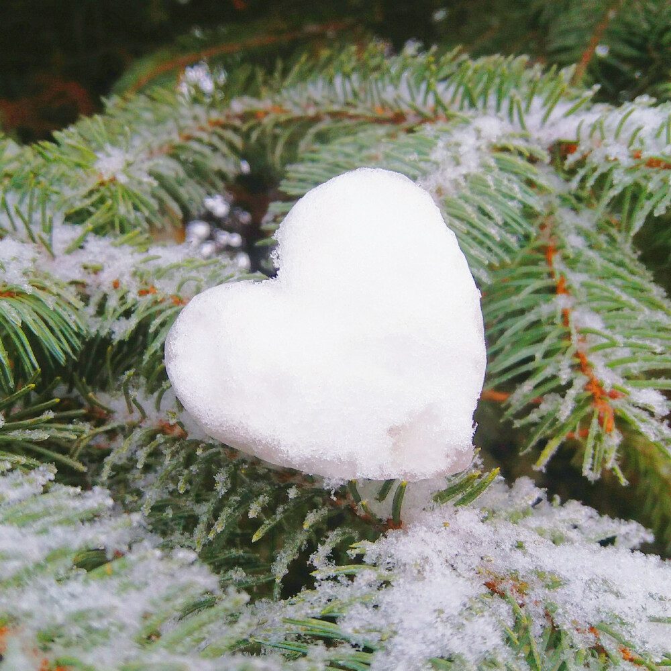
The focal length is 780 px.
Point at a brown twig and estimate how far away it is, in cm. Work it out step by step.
Pixel: (231, 49)
Edges: (126, 92), (347, 21)
Span in pixels = √((347 − 126)² + (92 − 21)²) = 232 px
Physical span ≈ 9.9 cm
Depth = focal length × physical span ÷ span in pixels = 780 × 9.9 ÷ 232 = 33.3 cm
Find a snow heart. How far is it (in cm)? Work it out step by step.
Pixel: (343, 339)
Edges: (214, 436), (458, 251)
Span in pixels = √((458 − 214)² + (436 − 251)²) = 306 px
Physical span ≈ 7.6 cm
Depth = focal length × physical span ÷ span in pixels = 780 × 7.6 ÷ 306 = 19.4 cm
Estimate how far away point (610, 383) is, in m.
0.216
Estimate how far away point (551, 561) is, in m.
0.192
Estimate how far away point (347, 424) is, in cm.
18.7
